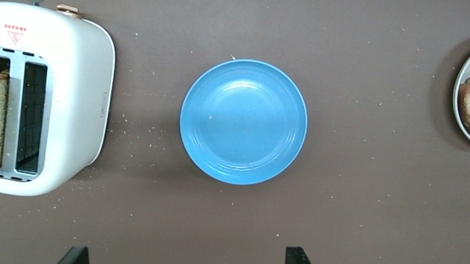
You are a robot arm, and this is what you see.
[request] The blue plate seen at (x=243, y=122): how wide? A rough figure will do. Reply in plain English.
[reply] 8 inches wide.
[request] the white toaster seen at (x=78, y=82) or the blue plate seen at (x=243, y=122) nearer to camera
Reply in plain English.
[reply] Going with the white toaster.
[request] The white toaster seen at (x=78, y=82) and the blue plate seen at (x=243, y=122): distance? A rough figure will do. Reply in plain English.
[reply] That's roughly 10 inches.
